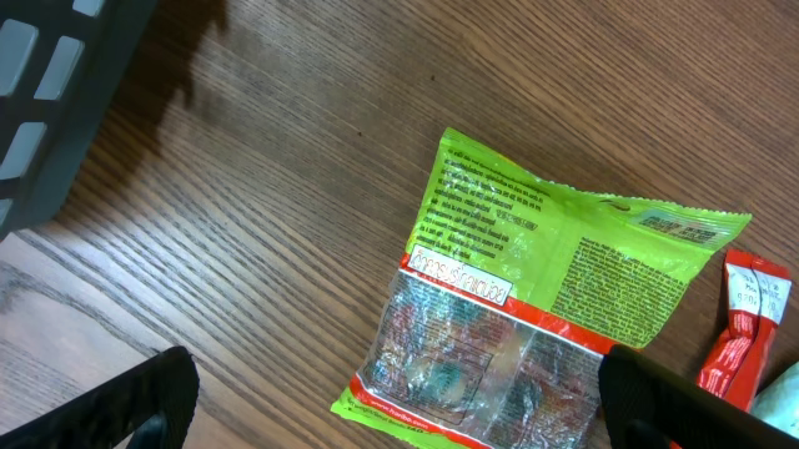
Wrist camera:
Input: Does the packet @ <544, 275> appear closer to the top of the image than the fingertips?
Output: yes
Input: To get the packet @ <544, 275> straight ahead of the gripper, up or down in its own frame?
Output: down
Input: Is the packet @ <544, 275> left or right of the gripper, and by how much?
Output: right 6.7 centimeters
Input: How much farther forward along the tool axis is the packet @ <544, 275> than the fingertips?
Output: 8.8 centimeters
